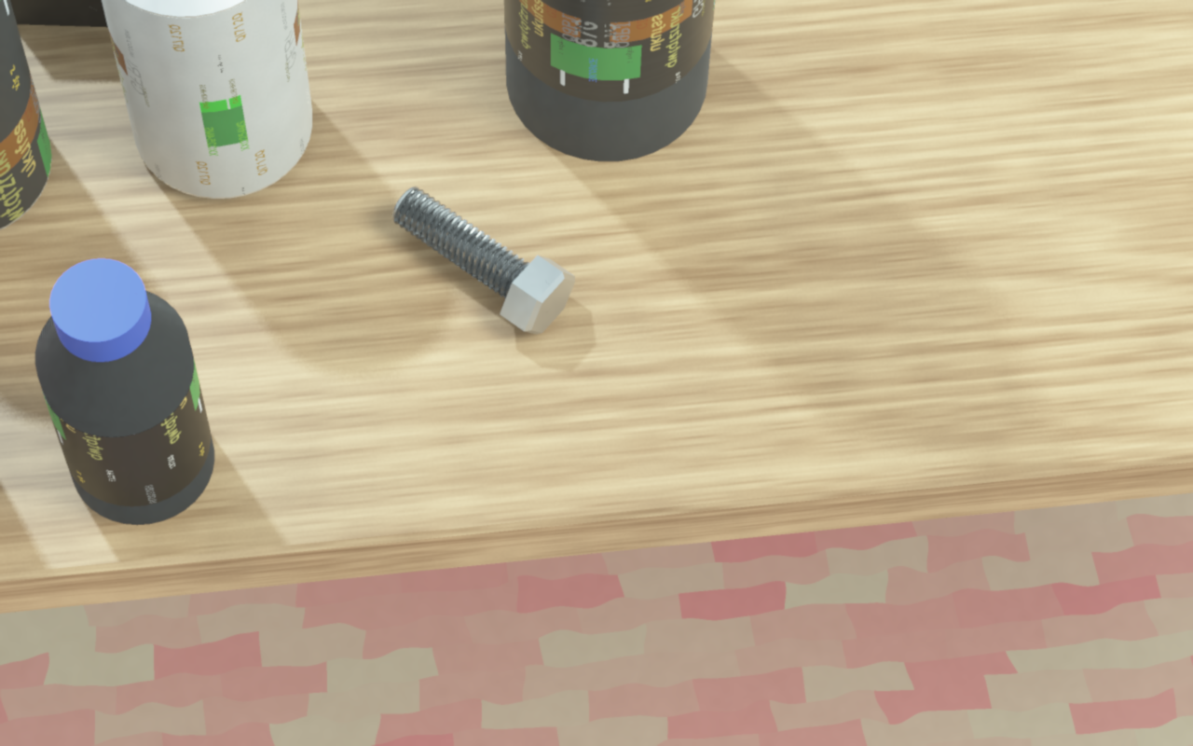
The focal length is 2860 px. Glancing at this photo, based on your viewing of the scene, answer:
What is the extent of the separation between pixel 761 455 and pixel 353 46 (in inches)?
8.95

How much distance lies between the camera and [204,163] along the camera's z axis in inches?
40.11

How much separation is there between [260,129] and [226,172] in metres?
0.03

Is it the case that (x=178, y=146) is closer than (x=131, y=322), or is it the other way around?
(x=131, y=322)

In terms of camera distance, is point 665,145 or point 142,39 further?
point 665,145

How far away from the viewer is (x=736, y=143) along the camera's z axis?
105.9cm

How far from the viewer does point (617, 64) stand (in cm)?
99.9

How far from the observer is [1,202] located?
1.02 metres

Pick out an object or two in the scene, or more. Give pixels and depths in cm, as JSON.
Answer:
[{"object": "bolt", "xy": [488, 261], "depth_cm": 101.2}]

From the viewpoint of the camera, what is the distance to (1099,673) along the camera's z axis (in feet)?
5.96

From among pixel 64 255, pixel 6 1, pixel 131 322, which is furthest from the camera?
pixel 64 255

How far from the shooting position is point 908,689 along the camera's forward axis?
1808mm

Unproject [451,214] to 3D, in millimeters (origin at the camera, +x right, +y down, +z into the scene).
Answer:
(-52, -57, 1021)

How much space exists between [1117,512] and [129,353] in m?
1.09

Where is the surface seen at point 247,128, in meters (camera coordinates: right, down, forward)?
(-0.123, -0.086, 1.004)

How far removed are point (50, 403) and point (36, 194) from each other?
0.14m

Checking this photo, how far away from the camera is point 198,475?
97.6 cm

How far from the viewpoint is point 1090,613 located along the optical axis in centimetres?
183.5
